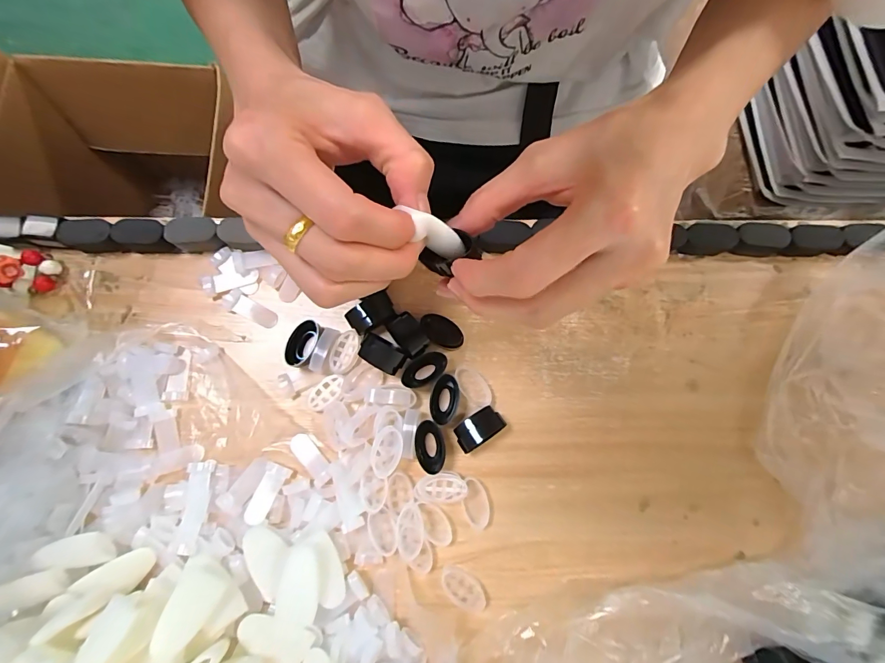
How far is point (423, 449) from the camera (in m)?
0.266
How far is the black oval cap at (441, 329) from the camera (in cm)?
28.3
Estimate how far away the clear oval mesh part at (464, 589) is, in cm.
26.0
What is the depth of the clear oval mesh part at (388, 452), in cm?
26.4
